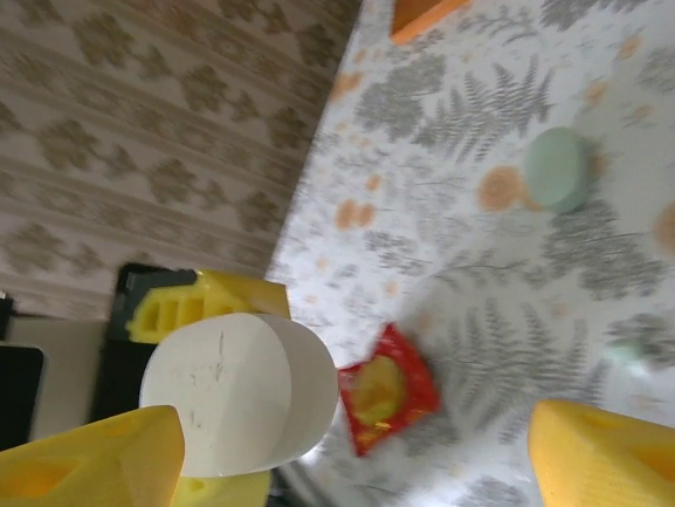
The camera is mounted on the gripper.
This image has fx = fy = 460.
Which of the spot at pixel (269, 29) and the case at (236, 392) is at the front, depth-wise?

case at (236, 392)

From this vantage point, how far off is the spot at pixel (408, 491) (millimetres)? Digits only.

368

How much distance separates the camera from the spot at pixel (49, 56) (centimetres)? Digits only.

56.4

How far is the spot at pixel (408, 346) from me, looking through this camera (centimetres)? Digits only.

39.1

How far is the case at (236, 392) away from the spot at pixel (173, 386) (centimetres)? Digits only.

2.6

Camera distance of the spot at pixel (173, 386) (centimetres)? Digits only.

12.6

